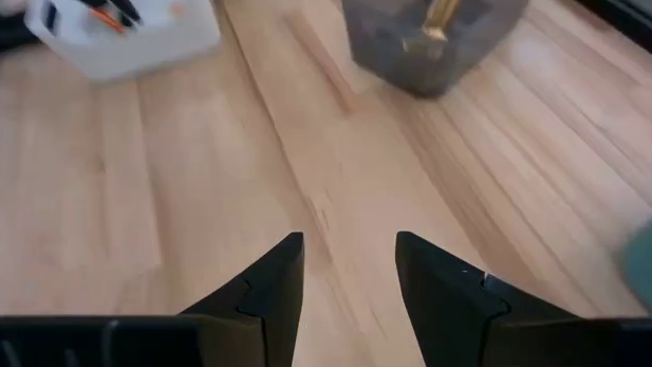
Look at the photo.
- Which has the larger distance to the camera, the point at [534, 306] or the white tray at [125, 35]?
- the white tray at [125, 35]
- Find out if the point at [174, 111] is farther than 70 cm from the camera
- no
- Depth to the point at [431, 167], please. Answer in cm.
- 31.6 cm
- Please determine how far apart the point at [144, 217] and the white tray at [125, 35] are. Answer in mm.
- 215 mm
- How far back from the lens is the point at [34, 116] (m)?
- 0.409 m
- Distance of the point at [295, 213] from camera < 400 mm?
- yes
